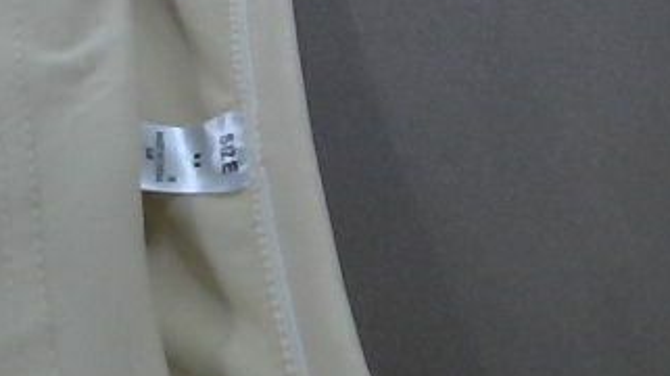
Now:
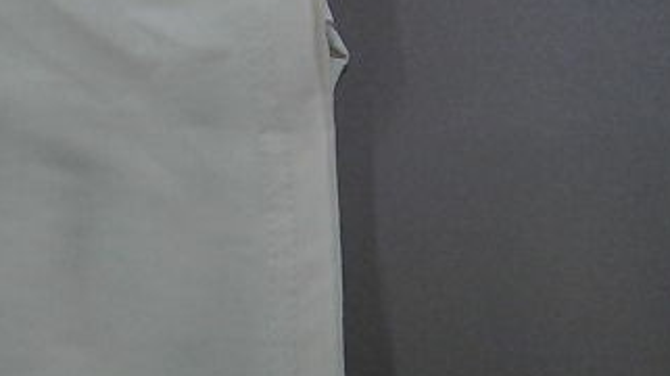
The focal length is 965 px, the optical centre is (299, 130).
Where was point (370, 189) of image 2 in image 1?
[381, 26]
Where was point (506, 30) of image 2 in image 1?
out of view
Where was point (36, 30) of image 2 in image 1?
out of view
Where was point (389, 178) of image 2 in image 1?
[402, 12]
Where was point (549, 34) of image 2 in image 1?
out of view
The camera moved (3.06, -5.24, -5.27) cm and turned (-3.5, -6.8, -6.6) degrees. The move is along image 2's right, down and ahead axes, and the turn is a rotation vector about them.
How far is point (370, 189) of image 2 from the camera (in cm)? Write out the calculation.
In image 1: (381, 26)
Lens distortion: small
Without the rotation = (381, 26) rotated by (3.5, 6.8, 6.6) degrees = (514, -19)
Disparity in y = -19 - 189 = -208 px
Pixels from centre = -19 - 130 = -149 px
Depth = (focal length × move down - pixels from centre × move ahead) / disparity = (965 × (-5.24) - (-149) × (-5.27)) / (-208) = (-5056.6 - 785.23) / (-208) = -5841.83 / (-208) = 28.1 cm
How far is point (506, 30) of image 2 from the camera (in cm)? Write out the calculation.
In image 1: out of view, so can't triangulate
Estimated depth ≈ 29.4 cm
